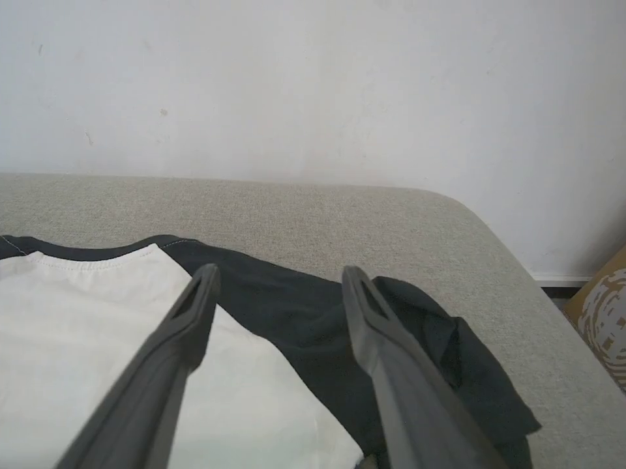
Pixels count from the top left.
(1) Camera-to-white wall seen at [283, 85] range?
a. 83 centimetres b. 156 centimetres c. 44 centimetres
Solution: c.
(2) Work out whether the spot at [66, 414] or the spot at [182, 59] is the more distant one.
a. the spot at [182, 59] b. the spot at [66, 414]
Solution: a.
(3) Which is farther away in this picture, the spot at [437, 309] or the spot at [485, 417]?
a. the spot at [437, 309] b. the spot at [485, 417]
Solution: a.
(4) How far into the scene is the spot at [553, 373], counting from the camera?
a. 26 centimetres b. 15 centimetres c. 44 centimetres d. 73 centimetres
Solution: a.
